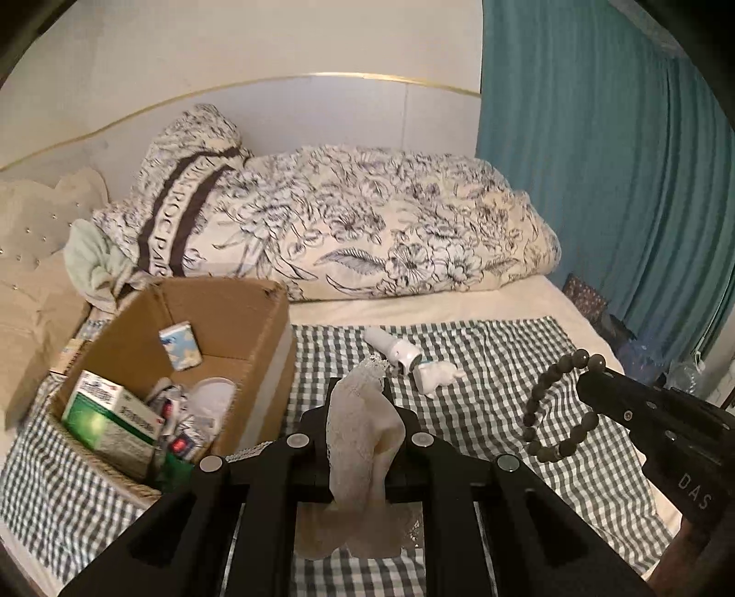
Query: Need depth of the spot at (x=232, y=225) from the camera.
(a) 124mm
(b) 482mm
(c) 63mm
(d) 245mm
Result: b
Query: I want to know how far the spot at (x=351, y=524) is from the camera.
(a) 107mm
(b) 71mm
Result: b
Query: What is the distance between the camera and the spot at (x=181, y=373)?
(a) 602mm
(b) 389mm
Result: b
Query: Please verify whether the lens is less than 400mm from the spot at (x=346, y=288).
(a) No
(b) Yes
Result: a
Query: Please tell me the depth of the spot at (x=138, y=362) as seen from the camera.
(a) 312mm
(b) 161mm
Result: a
